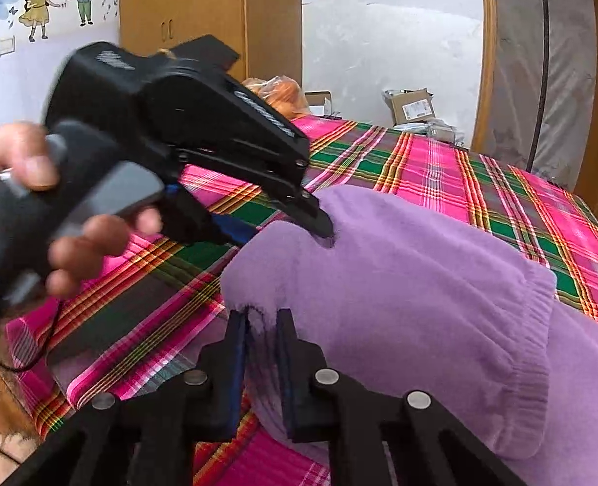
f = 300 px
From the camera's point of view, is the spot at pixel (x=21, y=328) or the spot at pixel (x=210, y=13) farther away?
spot at pixel (x=210, y=13)
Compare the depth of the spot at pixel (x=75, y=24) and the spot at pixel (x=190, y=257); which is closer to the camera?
spot at pixel (x=190, y=257)
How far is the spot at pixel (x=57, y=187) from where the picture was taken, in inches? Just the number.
3.3
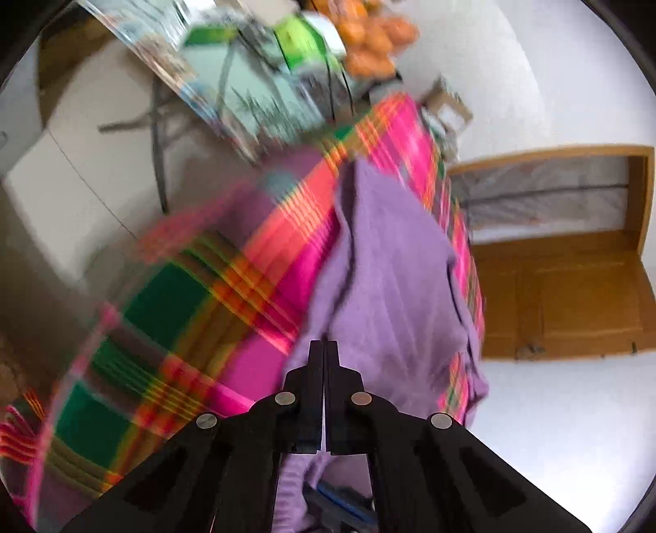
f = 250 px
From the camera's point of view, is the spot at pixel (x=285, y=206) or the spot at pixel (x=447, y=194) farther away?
spot at pixel (x=447, y=194)
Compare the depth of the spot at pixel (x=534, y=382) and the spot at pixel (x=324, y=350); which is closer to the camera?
spot at pixel (x=324, y=350)
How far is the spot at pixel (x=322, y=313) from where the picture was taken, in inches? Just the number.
6.2
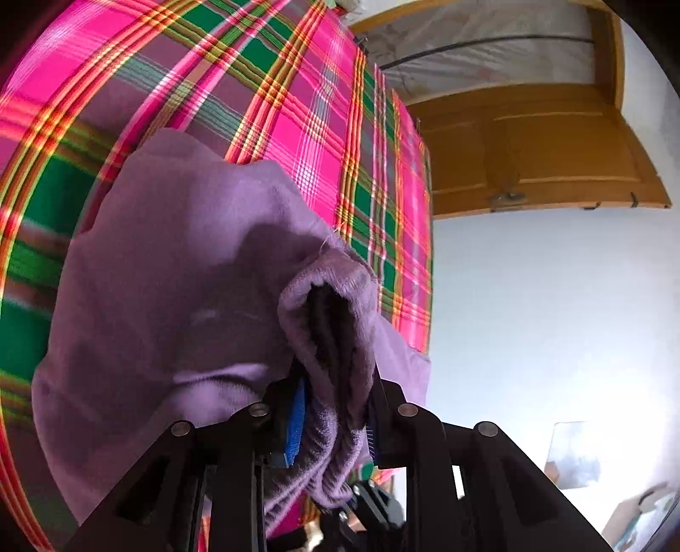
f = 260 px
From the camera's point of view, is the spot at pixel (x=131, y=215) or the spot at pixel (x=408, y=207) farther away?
spot at pixel (x=408, y=207)
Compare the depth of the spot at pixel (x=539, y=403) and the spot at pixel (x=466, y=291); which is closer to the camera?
spot at pixel (x=539, y=403)
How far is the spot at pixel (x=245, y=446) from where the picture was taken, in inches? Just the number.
2.4
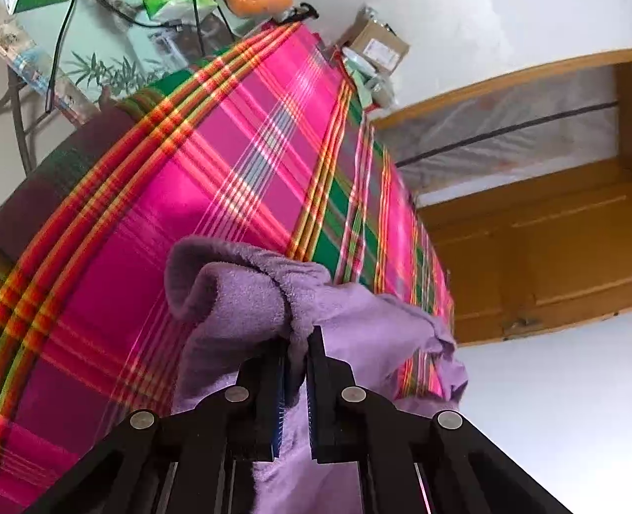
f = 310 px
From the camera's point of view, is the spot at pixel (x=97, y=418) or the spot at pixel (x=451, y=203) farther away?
spot at pixel (x=451, y=203)
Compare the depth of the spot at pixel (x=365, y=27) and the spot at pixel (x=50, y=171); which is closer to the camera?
spot at pixel (x=50, y=171)
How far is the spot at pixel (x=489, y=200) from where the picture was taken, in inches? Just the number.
66.5
